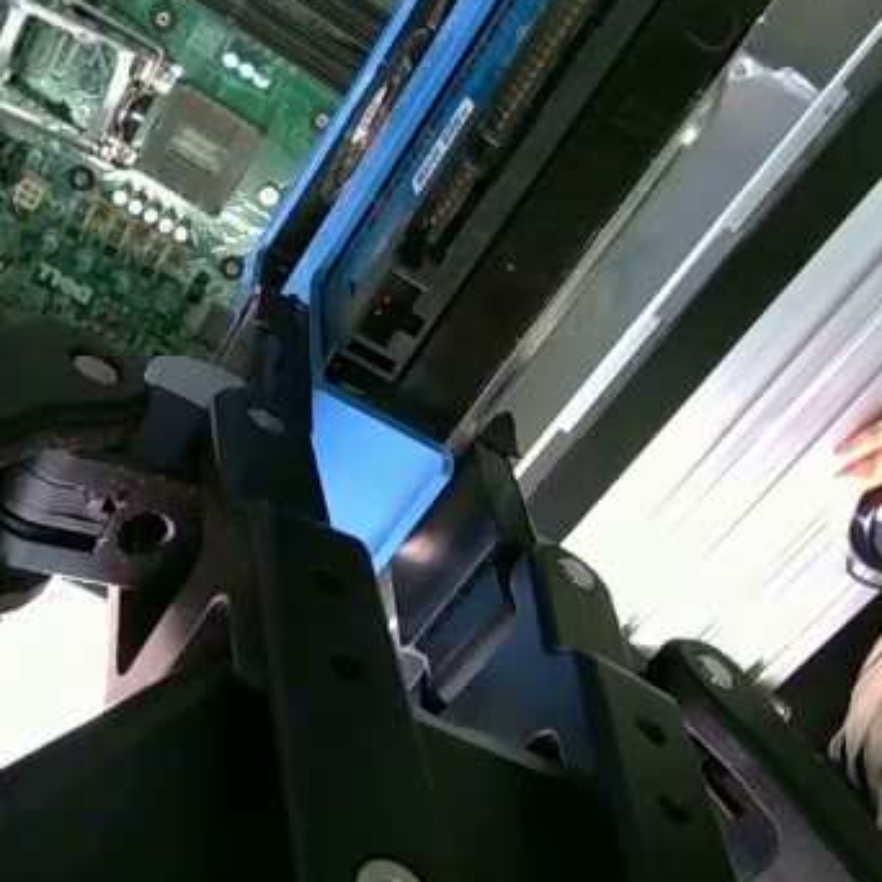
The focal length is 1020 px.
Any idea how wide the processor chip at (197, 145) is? I'd put it at 4.1 centimeters.
